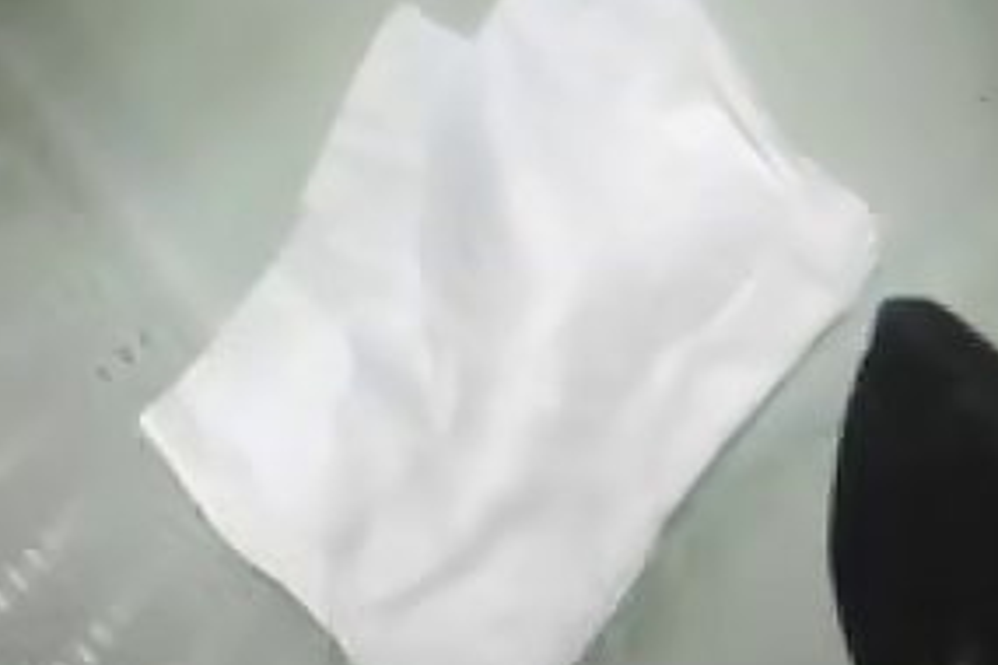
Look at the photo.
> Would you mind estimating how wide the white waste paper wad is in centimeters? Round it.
about 8 centimetres
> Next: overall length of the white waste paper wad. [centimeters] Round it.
about 11 centimetres
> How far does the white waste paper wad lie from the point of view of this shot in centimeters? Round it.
about 28 centimetres
